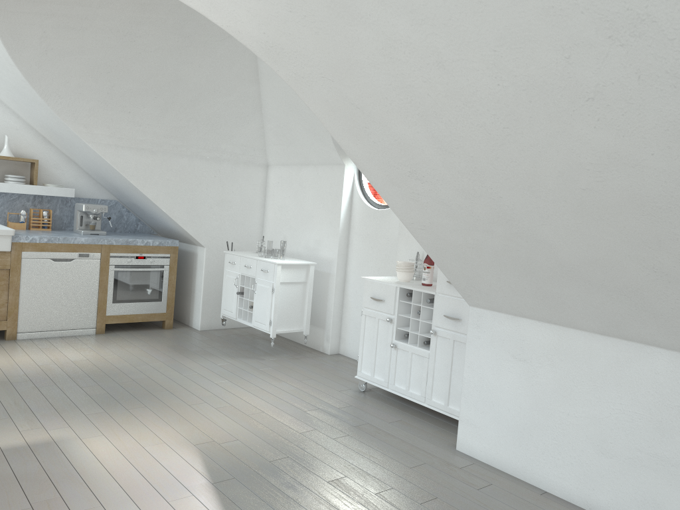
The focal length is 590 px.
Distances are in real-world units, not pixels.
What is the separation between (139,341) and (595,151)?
4860mm

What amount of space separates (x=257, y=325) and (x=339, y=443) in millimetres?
2171

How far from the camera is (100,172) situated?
6.18 meters

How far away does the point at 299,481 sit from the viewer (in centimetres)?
309

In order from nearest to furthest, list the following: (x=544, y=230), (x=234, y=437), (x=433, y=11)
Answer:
(x=433, y=11) < (x=544, y=230) < (x=234, y=437)

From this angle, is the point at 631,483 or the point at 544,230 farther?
the point at 631,483

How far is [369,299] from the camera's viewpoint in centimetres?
462

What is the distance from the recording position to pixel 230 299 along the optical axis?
237 inches

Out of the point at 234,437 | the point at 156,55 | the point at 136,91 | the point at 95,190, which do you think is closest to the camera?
the point at 234,437

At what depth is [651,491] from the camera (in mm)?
2791

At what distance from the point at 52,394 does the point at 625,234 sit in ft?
12.3

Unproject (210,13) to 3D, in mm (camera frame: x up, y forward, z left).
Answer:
(966, 2541, 558)

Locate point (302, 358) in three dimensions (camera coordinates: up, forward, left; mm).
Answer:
(-1149, 5595, 357)

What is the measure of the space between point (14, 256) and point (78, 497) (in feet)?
10.8

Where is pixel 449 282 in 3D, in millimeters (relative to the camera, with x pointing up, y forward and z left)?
(-307, 3994, -741)

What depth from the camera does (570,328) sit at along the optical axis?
313 centimetres

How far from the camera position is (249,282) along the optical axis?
5.87 meters

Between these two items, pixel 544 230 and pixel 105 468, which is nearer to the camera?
pixel 544 230

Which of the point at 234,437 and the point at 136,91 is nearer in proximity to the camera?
the point at 234,437

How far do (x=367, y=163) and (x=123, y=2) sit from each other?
2.57 meters

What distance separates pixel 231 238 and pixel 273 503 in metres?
4.03

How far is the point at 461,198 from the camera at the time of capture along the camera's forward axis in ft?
8.74

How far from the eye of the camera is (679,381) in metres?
2.71
